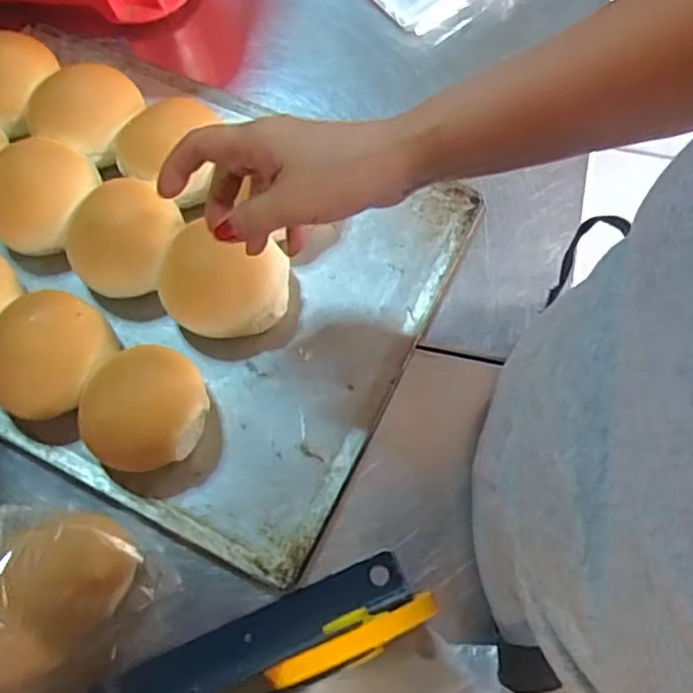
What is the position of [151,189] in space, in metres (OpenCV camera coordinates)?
(-0.146, -0.118, 0.477)

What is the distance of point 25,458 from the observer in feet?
1.516

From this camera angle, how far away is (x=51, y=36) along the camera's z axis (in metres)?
0.569

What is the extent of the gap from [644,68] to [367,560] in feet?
1.069

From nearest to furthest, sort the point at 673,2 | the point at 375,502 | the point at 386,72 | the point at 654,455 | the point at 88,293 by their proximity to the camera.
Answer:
the point at 654,455, the point at 673,2, the point at 375,502, the point at 88,293, the point at 386,72

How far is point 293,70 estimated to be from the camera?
555mm

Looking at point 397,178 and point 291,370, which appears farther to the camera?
point 291,370

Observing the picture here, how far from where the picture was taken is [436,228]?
49.6 cm

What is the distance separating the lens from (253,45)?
1.858ft

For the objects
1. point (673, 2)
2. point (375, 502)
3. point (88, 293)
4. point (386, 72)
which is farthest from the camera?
point (386, 72)

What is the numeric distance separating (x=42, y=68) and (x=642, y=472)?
21.51 inches

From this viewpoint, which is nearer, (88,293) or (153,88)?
(88,293)

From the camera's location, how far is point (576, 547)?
219mm

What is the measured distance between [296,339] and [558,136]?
232mm

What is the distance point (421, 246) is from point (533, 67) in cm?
19.9

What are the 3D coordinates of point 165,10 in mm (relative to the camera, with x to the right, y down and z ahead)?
(-163, -302, 572)

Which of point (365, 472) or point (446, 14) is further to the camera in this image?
point (446, 14)

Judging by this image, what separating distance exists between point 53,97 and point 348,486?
0.378 meters

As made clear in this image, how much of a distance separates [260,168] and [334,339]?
161 millimetres

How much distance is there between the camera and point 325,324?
476 millimetres

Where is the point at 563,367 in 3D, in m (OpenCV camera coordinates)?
(0.086, 0.008, 0.252)

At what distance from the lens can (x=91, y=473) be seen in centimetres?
44.4

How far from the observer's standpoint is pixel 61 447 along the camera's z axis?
452mm
